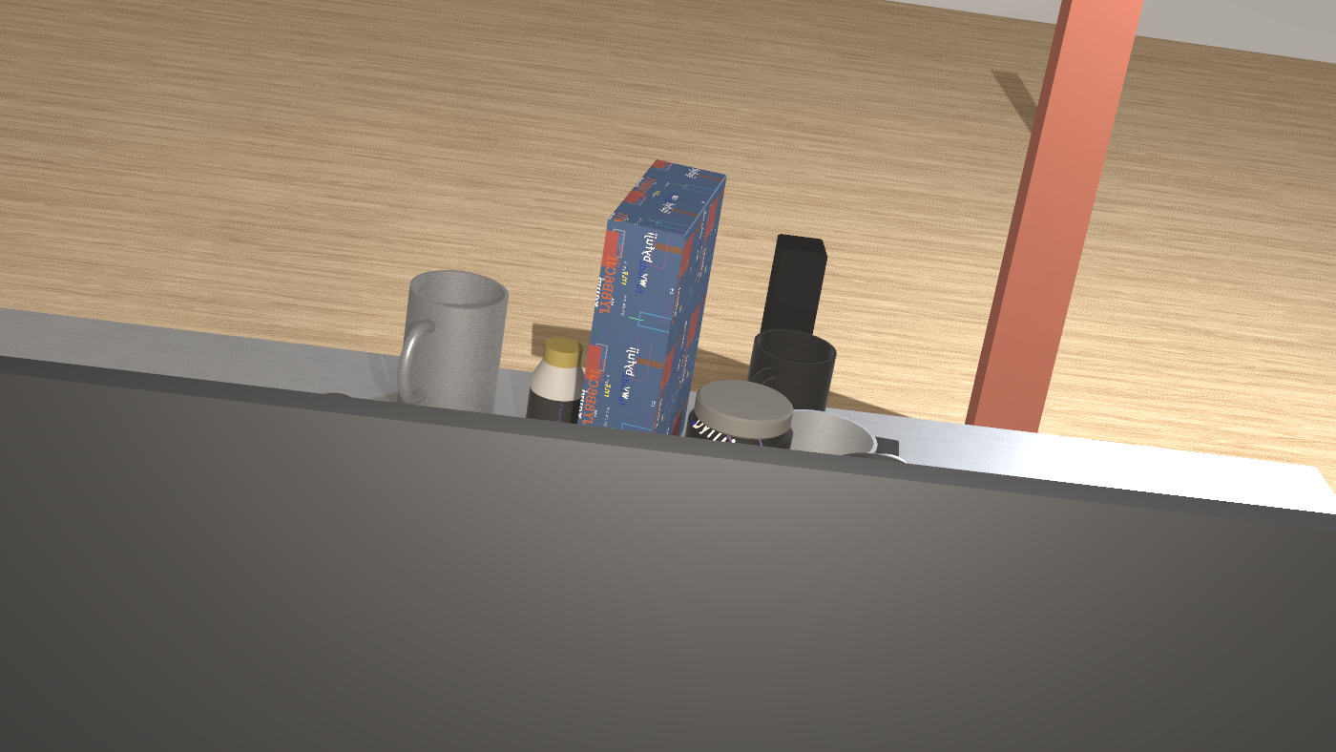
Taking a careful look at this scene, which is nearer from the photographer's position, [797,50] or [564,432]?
[564,432]

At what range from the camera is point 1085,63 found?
3.14 m

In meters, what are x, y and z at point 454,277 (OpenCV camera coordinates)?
(-0.174, -0.081, 1.769)

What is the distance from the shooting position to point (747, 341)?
12.172ft

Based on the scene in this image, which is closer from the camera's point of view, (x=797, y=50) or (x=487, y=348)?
(x=487, y=348)

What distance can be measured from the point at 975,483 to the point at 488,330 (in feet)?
2.24

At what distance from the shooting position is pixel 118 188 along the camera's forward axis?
3915 millimetres

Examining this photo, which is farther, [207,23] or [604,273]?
[207,23]

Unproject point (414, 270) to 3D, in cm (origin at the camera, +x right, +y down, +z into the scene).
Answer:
(-44.1, -18.4, 377.2)

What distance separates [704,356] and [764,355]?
183.7 centimetres

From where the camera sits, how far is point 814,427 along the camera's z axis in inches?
65.66

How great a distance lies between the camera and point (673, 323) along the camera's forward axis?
5.286 ft

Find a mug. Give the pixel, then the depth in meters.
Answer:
(452, 341), 1.710 meters

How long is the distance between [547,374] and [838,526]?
0.61m

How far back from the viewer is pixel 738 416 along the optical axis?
4.886 feet

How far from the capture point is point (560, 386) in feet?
5.53

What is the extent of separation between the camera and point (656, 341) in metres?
1.61

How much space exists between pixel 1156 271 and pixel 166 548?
3.50 metres
